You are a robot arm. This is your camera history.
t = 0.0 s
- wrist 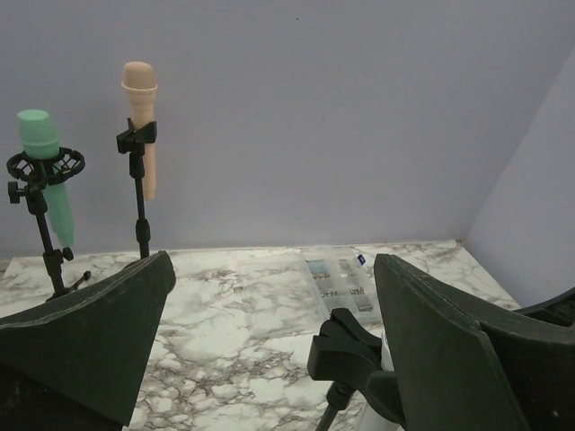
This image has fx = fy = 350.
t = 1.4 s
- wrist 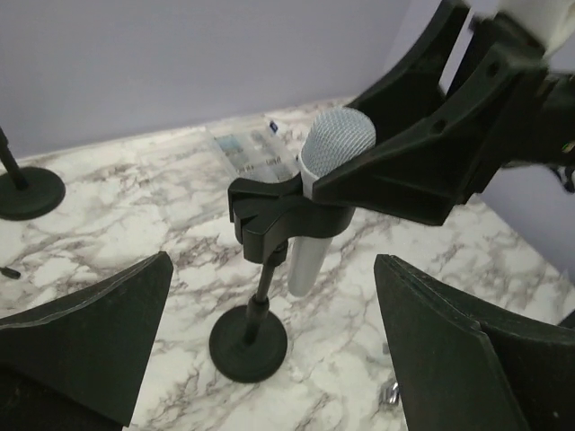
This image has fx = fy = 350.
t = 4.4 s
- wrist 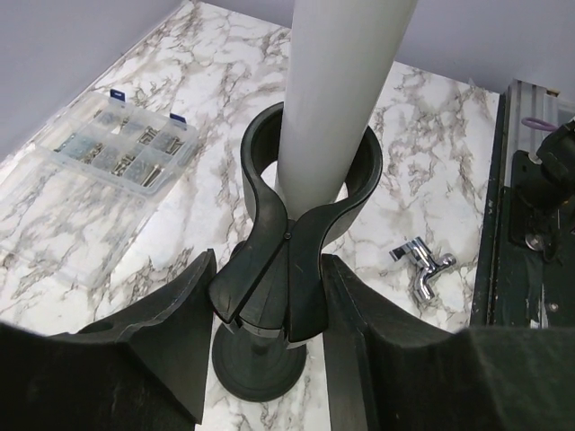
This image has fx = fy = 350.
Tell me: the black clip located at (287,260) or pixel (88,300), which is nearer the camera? the black clip located at (287,260)
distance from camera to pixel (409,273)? 48.3 centimeters
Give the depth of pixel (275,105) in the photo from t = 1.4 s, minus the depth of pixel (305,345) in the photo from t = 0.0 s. 22.2 centimeters
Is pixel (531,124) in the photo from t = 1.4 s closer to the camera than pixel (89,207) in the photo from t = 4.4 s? yes
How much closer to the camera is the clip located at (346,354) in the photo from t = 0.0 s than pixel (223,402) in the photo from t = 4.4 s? 11.7 centimeters
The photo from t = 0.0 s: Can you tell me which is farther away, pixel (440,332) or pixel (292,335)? pixel (292,335)
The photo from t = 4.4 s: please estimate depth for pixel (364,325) 7.6 centimeters
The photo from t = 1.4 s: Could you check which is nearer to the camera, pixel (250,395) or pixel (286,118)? pixel (250,395)
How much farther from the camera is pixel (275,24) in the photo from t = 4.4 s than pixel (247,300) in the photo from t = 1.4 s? 22.8 centimeters
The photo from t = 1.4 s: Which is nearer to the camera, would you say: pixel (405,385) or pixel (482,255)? pixel (405,385)
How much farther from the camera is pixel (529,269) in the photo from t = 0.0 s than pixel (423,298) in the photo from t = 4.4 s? 41.0 centimeters
